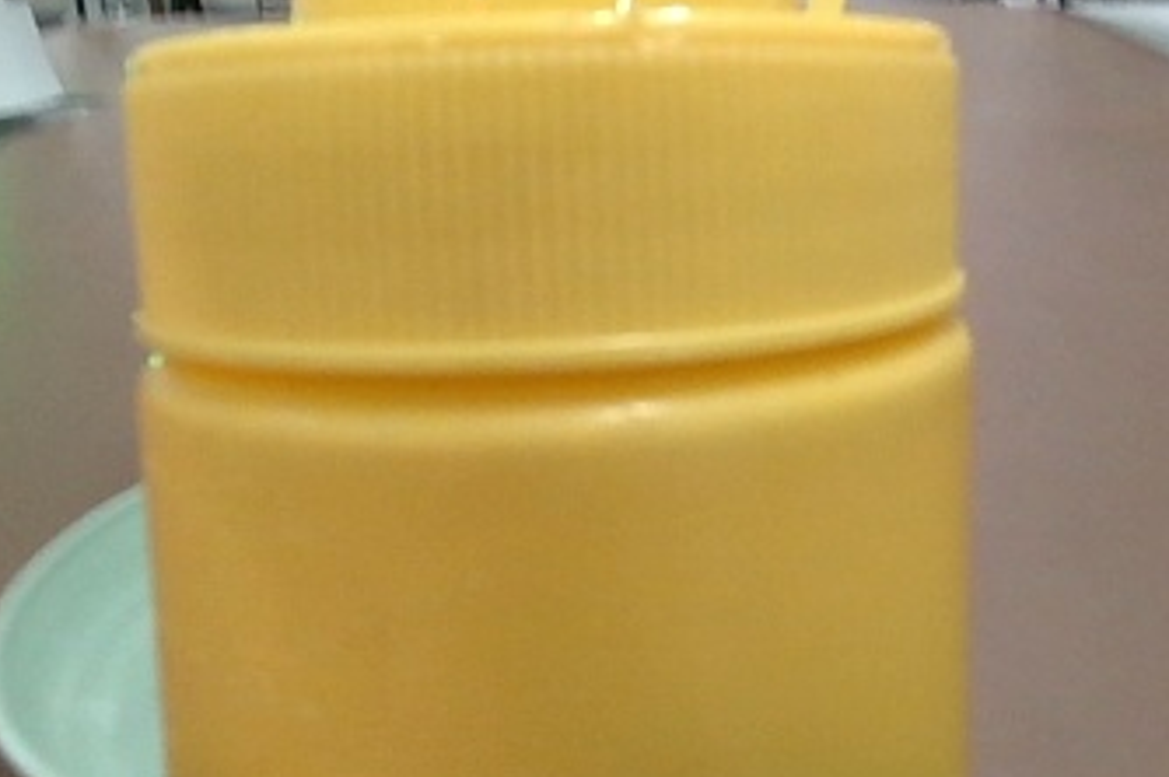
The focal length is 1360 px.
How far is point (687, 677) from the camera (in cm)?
8.4
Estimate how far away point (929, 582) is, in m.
0.097
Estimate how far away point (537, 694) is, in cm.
8.3
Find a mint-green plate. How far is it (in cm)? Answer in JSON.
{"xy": [64, 659], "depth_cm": 29.3}
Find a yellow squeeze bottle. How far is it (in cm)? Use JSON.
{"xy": [561, 369], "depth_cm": 8.1}
